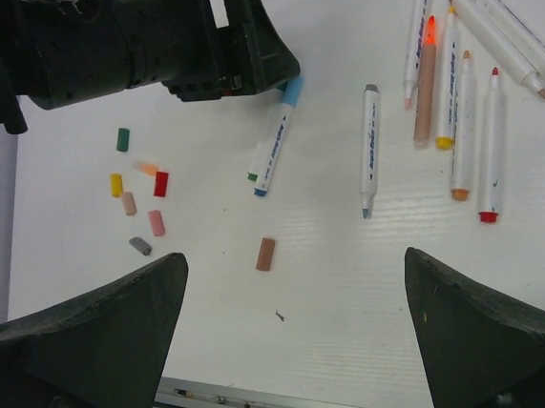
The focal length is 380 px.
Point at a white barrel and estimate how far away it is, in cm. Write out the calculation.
Location: (492, 135)
Edge pixels: (489, 222), (497, 77)
Apparent size = √((497 − 489)² + (222 − 77)²) = 145 px
Physical size ≈ 10.5 cm
Distance from the camera = focal length × physical size / apparent size = 380 × 10.5 / 145 = 27.5 cm
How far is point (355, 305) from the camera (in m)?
0.31
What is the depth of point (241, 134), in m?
0.40
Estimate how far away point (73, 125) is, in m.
0.58
